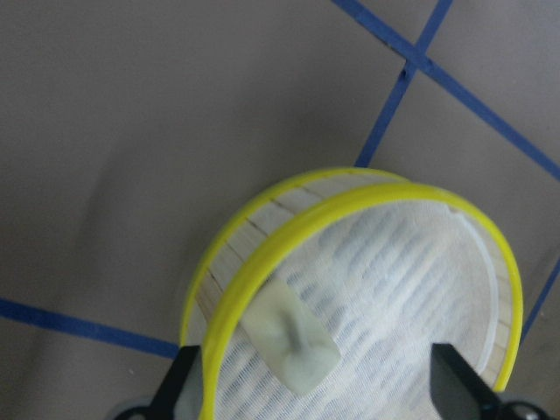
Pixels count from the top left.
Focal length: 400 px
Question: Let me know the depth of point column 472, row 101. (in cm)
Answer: 29.6 cm from the camera.

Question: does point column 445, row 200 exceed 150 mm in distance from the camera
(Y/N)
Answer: Y

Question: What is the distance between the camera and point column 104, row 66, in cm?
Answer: Maybe 20.6 cm.

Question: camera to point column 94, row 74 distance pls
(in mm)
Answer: It's roughly 205 mm from the lens.

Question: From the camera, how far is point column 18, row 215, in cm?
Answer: Looks like 20.7 cm.

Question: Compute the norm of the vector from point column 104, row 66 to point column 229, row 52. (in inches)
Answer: Somewhere around 2.6 in.

